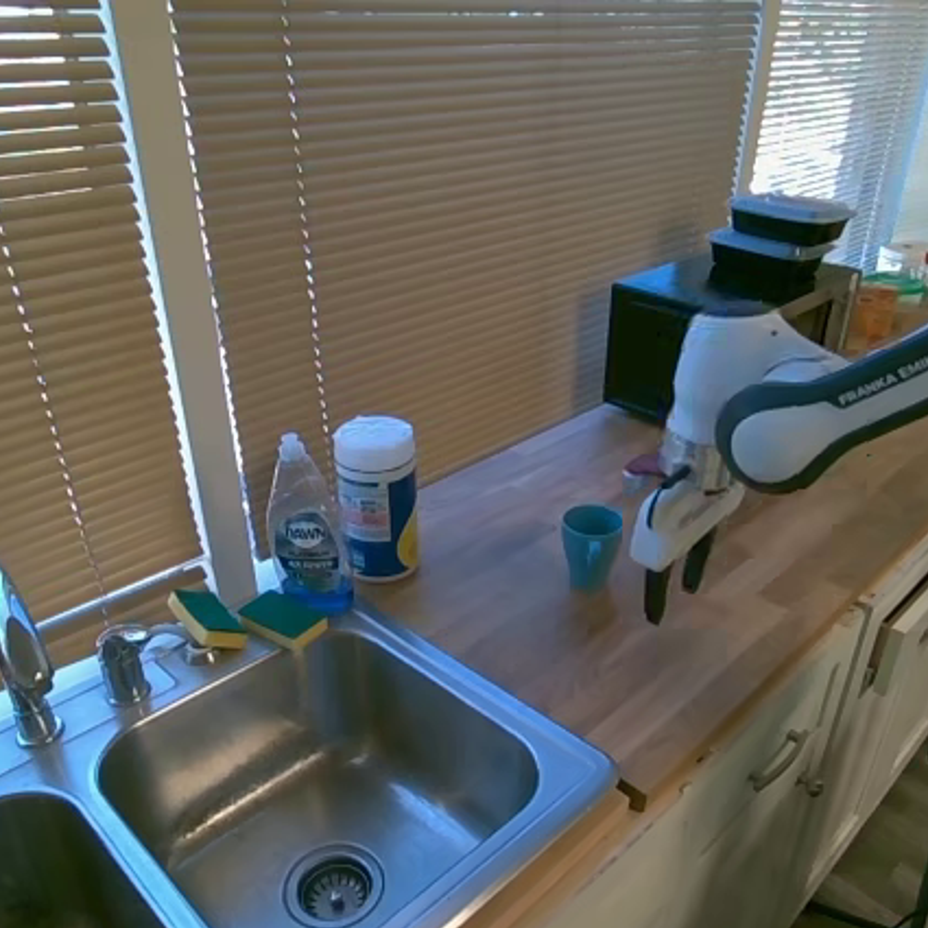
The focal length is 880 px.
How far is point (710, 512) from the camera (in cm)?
94.8
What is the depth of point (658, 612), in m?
0.971
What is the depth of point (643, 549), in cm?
88.9
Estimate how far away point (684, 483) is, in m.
0.896
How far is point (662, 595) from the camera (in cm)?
95.3
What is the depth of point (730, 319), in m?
0.811
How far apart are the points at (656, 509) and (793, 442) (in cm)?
16.9
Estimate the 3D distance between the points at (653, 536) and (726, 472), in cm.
9.7
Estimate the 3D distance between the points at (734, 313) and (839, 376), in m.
0.143
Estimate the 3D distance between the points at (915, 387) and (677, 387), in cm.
23.5
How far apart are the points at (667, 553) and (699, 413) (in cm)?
14.4
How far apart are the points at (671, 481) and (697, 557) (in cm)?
18.0
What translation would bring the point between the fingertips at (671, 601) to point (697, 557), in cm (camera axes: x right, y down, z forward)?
3.1, -5.0, 0.3
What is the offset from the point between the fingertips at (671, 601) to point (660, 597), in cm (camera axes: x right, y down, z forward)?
-2.7, -1.0, -5.9
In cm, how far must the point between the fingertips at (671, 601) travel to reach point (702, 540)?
7.8
